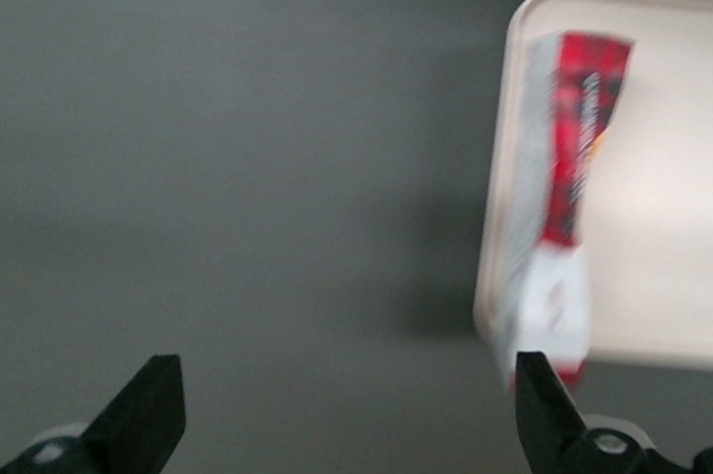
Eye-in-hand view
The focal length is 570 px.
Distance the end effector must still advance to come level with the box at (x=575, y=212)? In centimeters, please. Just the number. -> 16.9
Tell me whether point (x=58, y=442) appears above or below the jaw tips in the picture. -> below
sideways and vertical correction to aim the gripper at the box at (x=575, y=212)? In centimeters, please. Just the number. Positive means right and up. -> [12.2, 0.2]
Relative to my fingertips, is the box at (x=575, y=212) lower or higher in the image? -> higher
